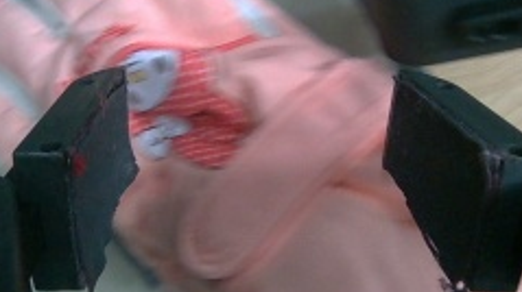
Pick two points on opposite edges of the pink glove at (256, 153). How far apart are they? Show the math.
Actual span ≈ 9.1 cm
Endpoints: (138, 252), (368, 61)
Span in pixels = √((368 − 138)² + (252 − 61)²) = 299 px
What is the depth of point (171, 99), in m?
0.13
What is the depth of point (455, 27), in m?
0.10
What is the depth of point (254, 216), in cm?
12.7
